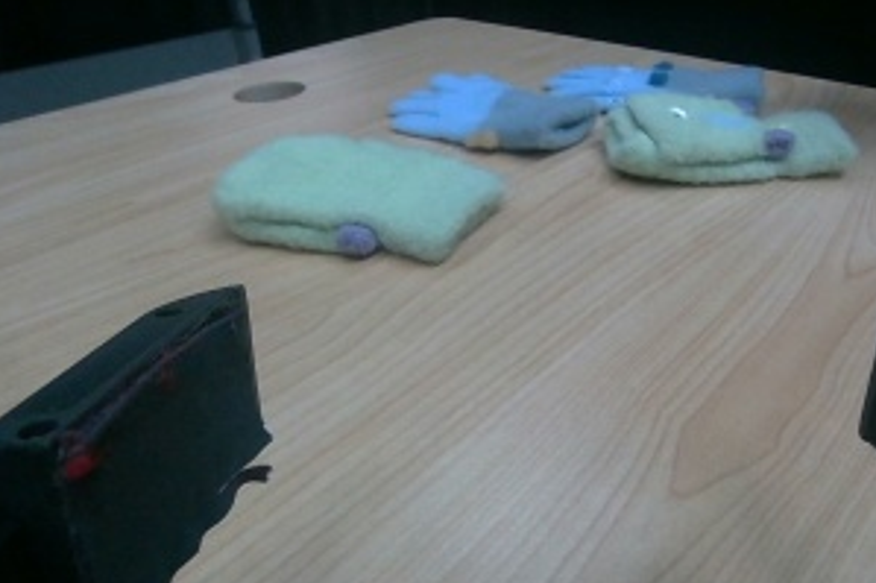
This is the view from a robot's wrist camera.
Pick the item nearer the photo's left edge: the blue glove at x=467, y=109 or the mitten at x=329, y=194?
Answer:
The mitten.
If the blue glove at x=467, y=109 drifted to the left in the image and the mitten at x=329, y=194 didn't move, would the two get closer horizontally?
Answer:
Yes.
